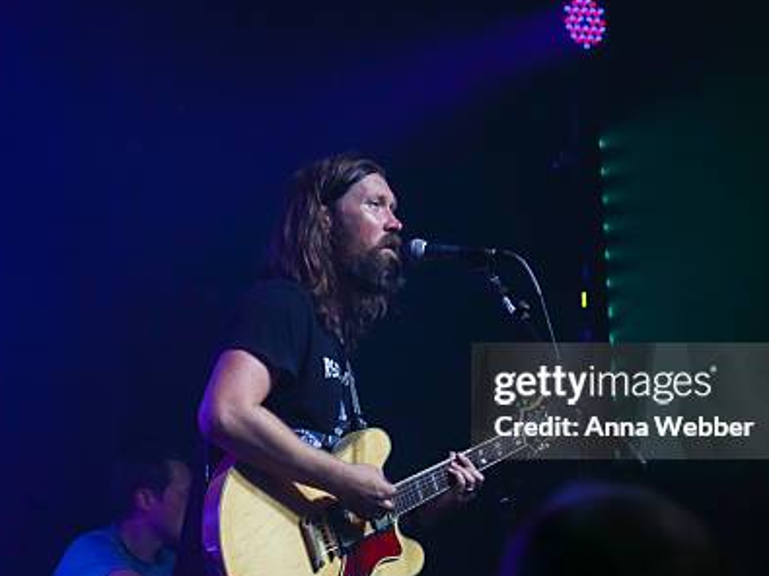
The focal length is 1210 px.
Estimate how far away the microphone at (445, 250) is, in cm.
382.4
